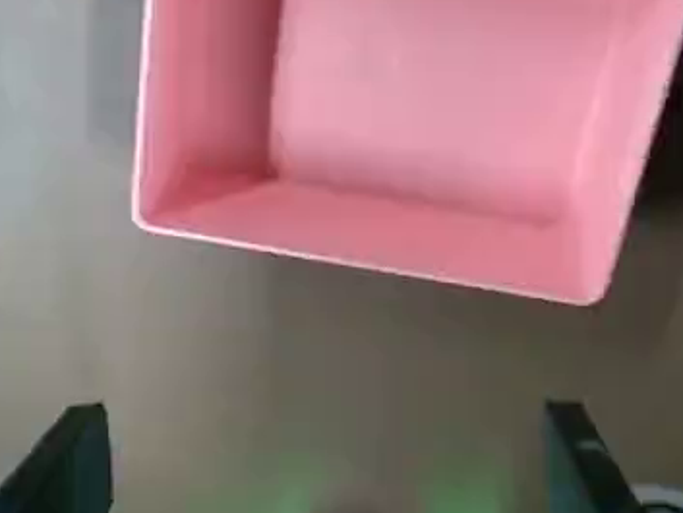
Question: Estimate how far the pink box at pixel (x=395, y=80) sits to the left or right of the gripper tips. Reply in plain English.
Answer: From here, 2.3 cm to the right.

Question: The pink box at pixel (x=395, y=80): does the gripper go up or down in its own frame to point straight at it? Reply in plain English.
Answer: The gripper should go up.

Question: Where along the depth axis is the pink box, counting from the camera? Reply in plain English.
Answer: Roughly 56.2 cm.

